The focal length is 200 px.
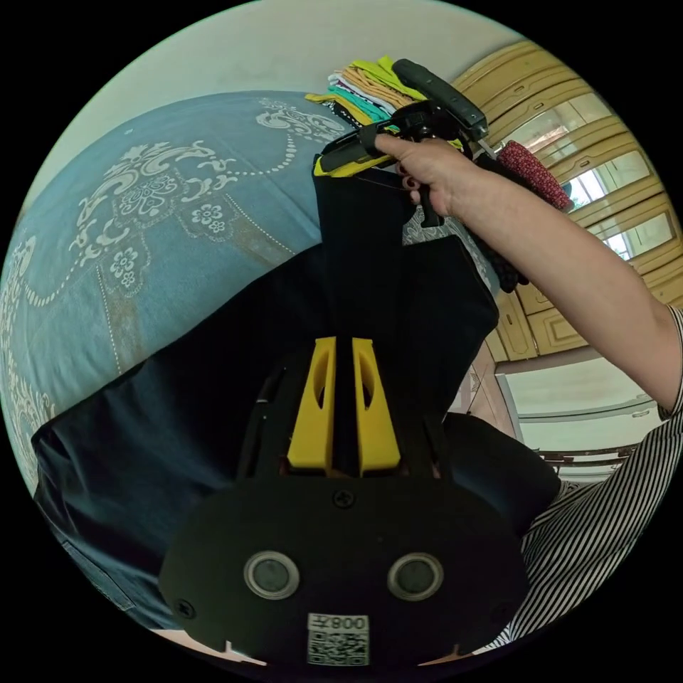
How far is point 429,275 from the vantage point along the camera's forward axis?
38.3 centimetres

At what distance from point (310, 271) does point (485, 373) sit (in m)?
2.03

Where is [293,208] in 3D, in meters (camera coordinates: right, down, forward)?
(-0.084, -0.232, 0.280)

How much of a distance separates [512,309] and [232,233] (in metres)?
2.00

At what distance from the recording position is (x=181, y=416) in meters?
0.15

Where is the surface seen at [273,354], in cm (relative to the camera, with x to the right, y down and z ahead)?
(-8.2, 0.8, 22.5)

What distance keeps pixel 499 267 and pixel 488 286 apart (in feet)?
0.47

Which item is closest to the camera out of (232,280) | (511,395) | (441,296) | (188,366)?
(188,366)

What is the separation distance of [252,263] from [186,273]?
9.1 cm

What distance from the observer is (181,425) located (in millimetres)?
150

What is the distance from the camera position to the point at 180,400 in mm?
155

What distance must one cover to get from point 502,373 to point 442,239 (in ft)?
6.35

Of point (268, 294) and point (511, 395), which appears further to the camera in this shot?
point (511, 395)

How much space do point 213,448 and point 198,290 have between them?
184mm

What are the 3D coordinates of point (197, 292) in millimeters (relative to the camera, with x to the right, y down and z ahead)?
(-181, -69, 202)

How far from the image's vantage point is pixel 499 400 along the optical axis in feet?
5.84

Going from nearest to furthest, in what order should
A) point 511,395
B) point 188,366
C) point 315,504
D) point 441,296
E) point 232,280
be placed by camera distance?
point 315,504, point 188,366, point 232,280, point 441,296, point 511,395

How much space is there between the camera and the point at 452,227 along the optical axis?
0.52 metres

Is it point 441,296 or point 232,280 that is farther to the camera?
point 441,296

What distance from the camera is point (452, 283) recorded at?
0.41 meters

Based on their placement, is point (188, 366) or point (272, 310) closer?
point (188, 366)

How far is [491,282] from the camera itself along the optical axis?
54.6 centimetres

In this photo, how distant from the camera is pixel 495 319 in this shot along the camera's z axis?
455mm
